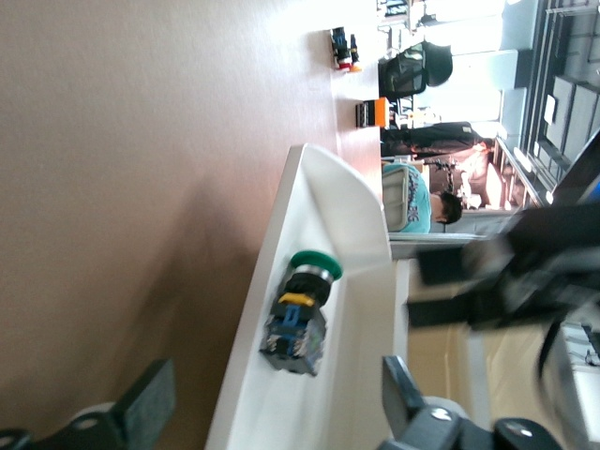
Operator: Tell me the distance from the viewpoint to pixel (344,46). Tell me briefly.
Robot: The scene depth at pixel (344,46) is 68.7 cm.
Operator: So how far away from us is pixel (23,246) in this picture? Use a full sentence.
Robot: From where the picture was taken, pixel (23,246) is about 16.6 cm away.
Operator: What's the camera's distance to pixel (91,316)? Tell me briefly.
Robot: Measured from the camera, pixel (91,316) is 20.0 cm away.
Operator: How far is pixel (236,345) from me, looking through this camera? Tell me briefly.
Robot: Along the camera's viewing axis, pixel (236,345) is 19.5 cm out.
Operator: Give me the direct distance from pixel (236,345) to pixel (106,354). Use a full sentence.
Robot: A string stretched from pixel (236,345) to pixel (106,354) would measure 8.1 cm.
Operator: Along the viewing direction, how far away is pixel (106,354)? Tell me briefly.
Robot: The range from the camera to pixel (106,354) is 21.0 cm.
